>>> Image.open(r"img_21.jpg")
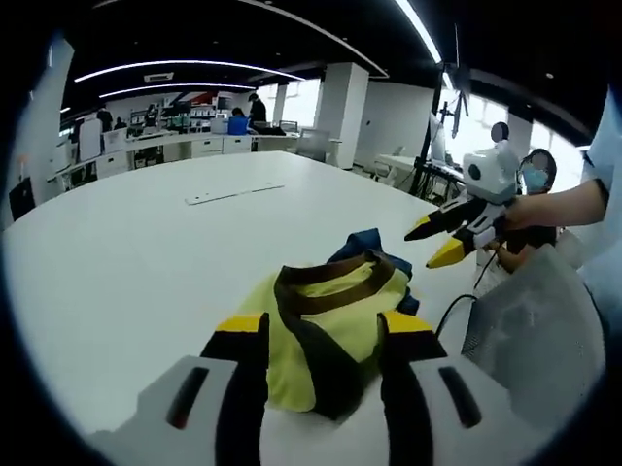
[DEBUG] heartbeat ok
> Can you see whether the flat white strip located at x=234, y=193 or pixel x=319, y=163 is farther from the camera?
Pixel x=319, y=163
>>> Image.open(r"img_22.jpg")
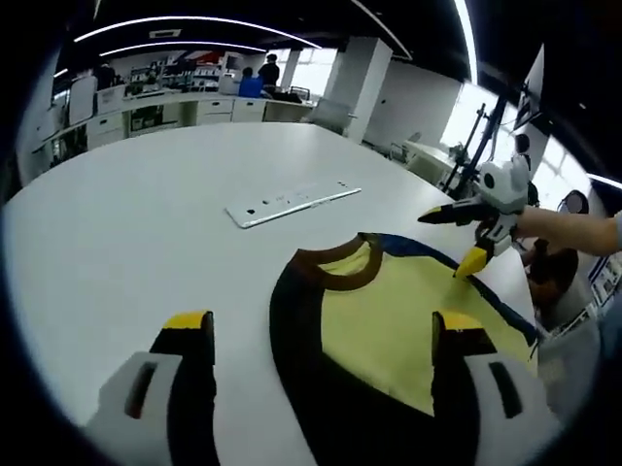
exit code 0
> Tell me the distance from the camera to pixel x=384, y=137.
4.451 m
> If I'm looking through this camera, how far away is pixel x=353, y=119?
3.749 m
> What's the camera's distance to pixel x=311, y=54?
4.127 m
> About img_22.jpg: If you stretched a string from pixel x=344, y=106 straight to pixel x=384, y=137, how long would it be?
2.382 m
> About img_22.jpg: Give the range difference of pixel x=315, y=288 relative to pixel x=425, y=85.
-3.186 m
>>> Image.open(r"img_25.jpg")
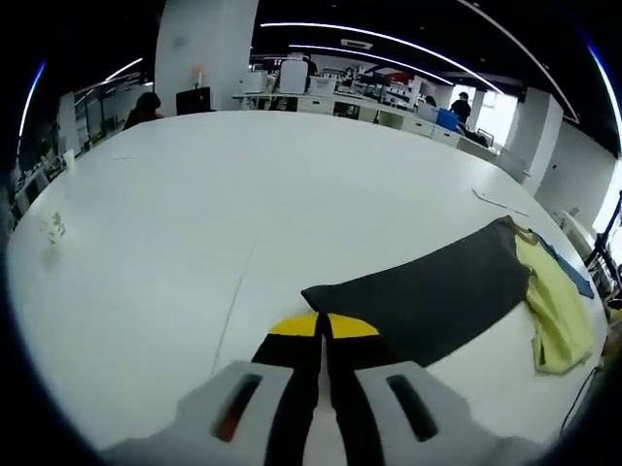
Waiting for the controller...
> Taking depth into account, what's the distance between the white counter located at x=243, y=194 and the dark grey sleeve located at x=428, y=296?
0.251 m
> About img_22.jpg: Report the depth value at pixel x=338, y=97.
3.707 m
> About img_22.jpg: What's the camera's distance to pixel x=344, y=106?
2.467 m
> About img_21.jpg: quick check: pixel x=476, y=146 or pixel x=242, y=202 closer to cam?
Pixel x=242, y=202
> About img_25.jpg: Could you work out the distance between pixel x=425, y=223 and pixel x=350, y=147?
0.305 m
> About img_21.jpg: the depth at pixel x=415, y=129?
4.024 m
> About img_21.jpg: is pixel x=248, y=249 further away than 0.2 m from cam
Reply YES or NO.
YES
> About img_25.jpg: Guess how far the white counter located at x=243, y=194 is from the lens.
0.261 m
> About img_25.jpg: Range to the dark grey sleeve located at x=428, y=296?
0.167 m
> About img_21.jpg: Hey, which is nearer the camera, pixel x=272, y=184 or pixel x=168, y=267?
Pixel x=168, y=267
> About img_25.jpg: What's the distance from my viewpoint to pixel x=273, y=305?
0.149 m
